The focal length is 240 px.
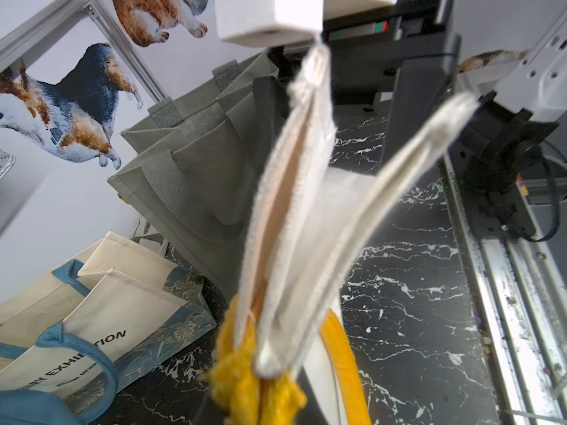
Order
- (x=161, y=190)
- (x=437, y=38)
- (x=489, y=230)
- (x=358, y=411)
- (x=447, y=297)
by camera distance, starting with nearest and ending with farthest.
(x=358, y=411), (x=437, y=38), (x=161, y=190), (x=447, y=297), (x=489, y=230)

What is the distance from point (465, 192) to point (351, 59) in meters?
0.42

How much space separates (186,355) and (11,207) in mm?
417

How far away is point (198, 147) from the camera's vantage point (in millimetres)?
267

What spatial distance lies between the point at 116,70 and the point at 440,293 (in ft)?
2.85

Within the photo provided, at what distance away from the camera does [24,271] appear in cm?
42.1

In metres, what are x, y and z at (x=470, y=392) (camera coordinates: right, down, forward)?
(0.226, 0.206, 0.324)

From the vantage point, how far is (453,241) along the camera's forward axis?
42.0 centimetres

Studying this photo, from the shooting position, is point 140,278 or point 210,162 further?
point 140,278

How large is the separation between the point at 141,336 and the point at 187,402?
1.216 ft

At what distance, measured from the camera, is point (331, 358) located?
0.282ft

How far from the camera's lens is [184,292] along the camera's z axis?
17.78 inches

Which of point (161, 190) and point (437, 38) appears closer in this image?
point (437, 38)

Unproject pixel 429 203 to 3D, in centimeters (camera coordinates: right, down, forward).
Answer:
(25.9, -1.5, 46.4)

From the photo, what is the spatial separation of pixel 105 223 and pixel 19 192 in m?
0.17

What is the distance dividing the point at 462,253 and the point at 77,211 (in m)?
0.76

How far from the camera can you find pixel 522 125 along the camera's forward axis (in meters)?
0.32

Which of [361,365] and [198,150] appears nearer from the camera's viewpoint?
[198,150]

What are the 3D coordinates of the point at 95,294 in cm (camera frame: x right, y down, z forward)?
(-22.0, 9.0, 26.8)

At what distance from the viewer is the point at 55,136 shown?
1.573ft

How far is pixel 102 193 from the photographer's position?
0.57 meters

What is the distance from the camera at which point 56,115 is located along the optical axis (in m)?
0.48

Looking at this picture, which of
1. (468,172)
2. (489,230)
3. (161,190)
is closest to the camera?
(161,190)
